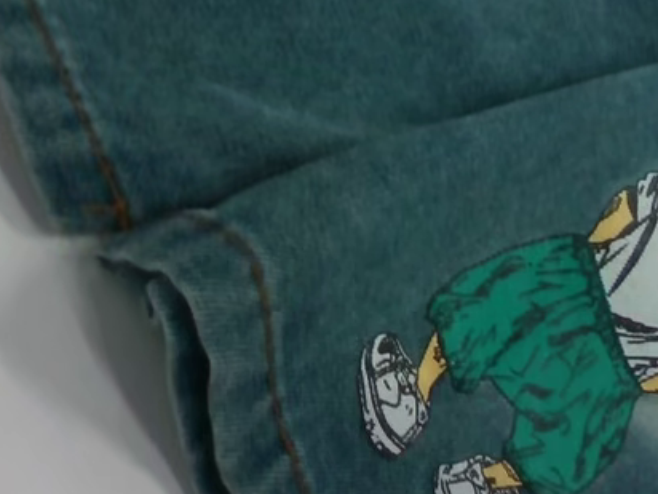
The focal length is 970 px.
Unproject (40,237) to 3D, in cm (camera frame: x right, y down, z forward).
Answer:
(-5.5, -0.2, 18.2)

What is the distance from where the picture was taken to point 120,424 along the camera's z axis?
176 mm

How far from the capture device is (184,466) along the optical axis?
0.183 metres

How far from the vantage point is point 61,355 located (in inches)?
6.86

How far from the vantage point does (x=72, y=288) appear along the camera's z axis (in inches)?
7.15

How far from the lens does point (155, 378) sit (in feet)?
0.609

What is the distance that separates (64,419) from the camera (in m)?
0.170

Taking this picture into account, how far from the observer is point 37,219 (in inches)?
7.20

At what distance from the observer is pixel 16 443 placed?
6.44 inches

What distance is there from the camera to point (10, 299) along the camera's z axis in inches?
6.79
